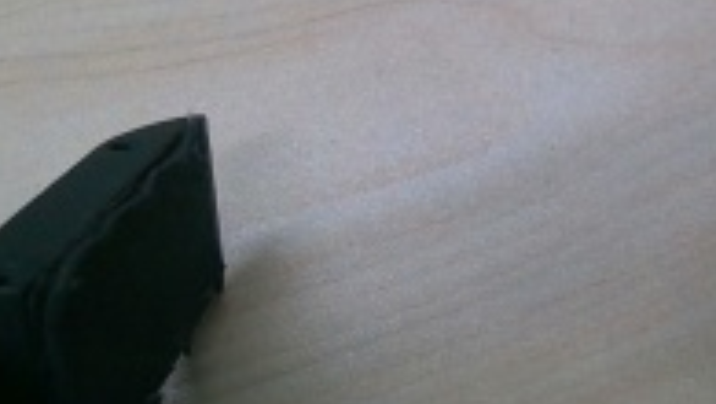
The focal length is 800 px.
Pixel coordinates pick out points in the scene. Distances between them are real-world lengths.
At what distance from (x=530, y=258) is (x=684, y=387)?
0.02 m

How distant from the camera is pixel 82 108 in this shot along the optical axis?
0.12 metres

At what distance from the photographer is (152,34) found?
0.13 metres

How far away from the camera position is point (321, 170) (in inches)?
4.41

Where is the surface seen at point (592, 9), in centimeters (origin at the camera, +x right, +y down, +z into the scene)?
(3.6, -2.9, 11.5)

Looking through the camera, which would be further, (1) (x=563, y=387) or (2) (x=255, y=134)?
(2) (x=255, y=134)

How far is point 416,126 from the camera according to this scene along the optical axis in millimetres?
112

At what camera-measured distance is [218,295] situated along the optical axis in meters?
0.11

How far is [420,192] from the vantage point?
0.11 meters

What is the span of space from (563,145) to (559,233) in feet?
0.04

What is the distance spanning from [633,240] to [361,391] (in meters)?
0.04

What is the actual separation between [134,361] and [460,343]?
0.04 metres

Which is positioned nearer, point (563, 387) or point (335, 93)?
point (563, 387)

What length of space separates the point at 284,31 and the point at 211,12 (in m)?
0.01

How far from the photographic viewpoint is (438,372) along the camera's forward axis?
99 mm

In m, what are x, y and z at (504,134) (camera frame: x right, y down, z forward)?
(0.021, -0.010, 0.110)

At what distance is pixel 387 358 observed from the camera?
101 millimetres

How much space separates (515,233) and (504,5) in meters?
0.04

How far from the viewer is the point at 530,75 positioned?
4.44 inches

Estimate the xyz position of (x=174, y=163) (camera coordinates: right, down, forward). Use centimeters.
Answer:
(-1.8, -0.4, 8.4)
